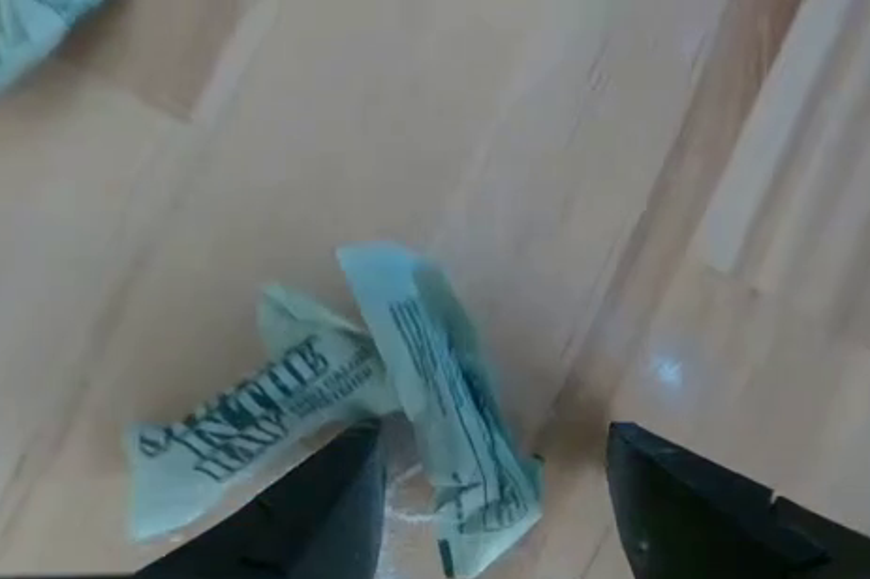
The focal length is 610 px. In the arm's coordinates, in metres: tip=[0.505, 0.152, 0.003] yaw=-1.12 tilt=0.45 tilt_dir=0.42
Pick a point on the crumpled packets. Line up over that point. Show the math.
Crumpled packets: at (455, 472)
Going straight down, the gripper lands at: (501, 444)
Offset right in the picture ≈ -0.008 m
Offset up in the picture ≈ -0.005 m
Picture right, in the arm's axes = (cos(yaw), sin(yaw)) = (cos(-1.12), sin(-1.12)) = (0.436, -0.900)
Picture up, in the arm's axes = (-sin(yaw), cos(yaw)) = (0.900, 0.436)
Move = offset right × picture right + offset up × picture up = -0.008 × (0.436, -0.900) + (-0.005) × (0.900, 0.436) = (-0.008, 0.005) m
New position = tip + move = (0.505, 0.152) + (-0.008, 0.005) = (0.497, 0.157) m
Length of the move = √((-0.008)² + 0.005²) = 0.009 m
Lined up to begin with (within 0.02 m)? 0.009 < 0.02, so yes
